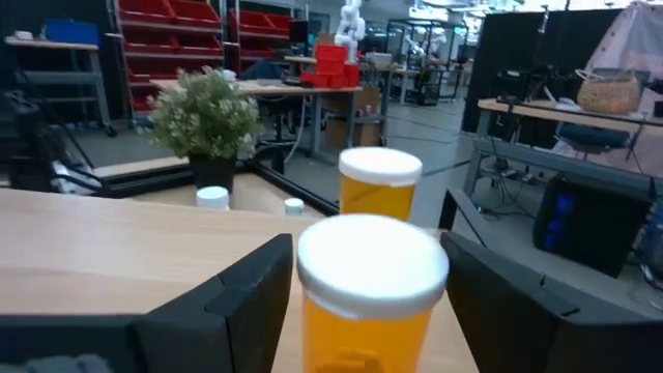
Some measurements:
[request] What's the depth to the spot at (239,65)?
a: 1.0 m
b: 9.6 m
c: 4.4 m
d: 2.1 m
[reply] c
[request] Please tell me the depth of the spot at (310,105) as seen from the camera.
a: 3.4 m
b: 1.9 m
[reply] a
[request] Judge whether the spot at (191,15) lies more than 6 m away from the camera.
a: Yes
b: No
[reply] b
